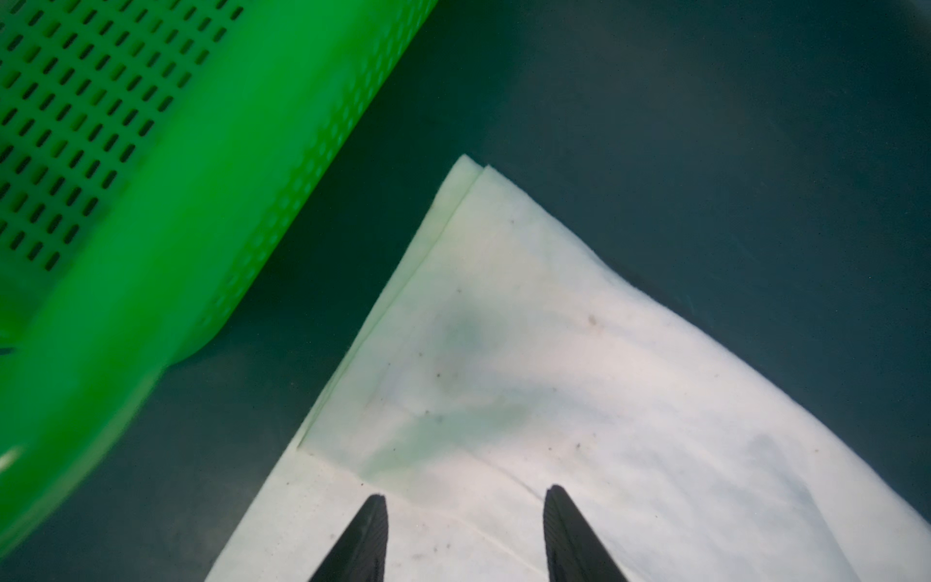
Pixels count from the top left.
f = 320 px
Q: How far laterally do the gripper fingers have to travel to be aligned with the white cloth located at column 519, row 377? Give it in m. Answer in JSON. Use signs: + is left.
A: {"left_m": -0.029}
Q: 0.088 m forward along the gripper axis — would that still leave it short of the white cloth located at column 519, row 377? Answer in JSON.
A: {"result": false}
